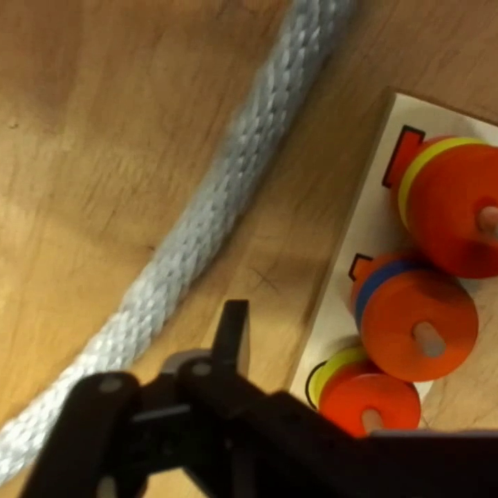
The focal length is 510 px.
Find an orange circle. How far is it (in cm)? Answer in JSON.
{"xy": [478, 177], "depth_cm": 13.9}
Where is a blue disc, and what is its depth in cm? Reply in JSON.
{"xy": [398, 267], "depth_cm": 17.0}
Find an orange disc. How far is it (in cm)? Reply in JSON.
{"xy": [362, 389], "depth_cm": 17.9}
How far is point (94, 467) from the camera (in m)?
0.084
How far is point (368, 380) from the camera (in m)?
0.178
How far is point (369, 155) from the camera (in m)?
0.185
